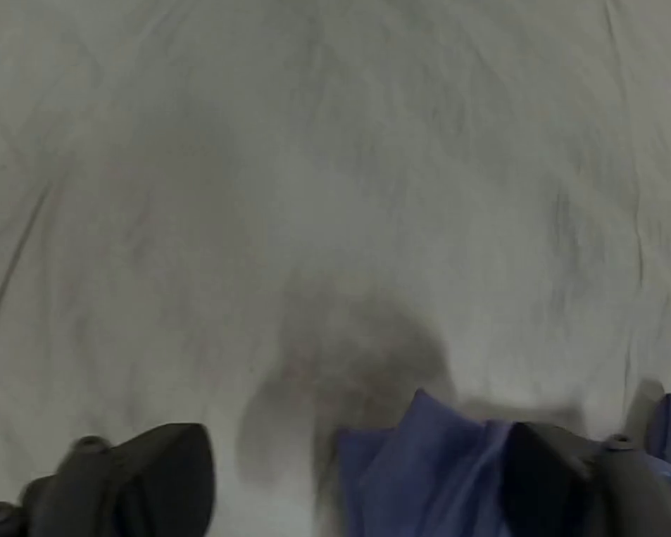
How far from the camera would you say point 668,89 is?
20.8 cm

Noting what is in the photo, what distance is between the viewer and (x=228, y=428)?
0.123m

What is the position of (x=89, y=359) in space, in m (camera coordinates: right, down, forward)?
(-0.088, 0.033, 0.125)

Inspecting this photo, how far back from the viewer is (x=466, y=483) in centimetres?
10.8

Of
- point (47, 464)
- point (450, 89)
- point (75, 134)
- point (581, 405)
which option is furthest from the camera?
point (450, 89)

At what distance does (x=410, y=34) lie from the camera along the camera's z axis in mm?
191

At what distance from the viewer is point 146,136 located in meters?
0.156

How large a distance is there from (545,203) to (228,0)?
0.203m

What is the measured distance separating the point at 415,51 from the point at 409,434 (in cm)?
18.1

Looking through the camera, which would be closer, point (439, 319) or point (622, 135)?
point (439, 319)

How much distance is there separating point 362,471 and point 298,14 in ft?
0.714

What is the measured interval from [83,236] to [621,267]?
23.3 cm

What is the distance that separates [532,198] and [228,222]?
0.423ft

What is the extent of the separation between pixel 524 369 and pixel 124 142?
0.619ft

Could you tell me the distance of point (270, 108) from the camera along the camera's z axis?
0.542 ft

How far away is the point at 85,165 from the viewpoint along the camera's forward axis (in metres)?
0.149

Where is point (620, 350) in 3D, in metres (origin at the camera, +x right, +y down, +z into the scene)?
(0.121, 0.037, 0.140)

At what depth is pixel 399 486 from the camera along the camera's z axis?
10.8 centimetres

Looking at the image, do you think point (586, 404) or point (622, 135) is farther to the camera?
point (622, 135)

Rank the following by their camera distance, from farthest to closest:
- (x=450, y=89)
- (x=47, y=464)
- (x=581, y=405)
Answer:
1. (x=450, y=89)
2. (x=581, y=405)
3. (x=47, y=464)

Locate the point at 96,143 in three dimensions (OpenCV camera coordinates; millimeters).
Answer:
(-108, -54, 153)

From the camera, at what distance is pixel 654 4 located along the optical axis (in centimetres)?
26.4

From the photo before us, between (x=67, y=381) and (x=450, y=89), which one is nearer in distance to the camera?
(x=67, y=381)
